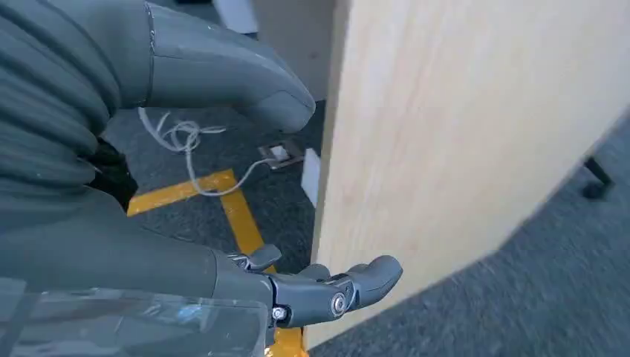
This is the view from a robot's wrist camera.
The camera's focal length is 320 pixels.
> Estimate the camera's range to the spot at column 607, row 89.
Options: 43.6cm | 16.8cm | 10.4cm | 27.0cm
43.6cm
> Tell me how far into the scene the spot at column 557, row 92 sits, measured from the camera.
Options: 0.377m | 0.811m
0.377m
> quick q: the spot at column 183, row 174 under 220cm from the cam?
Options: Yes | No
Yes
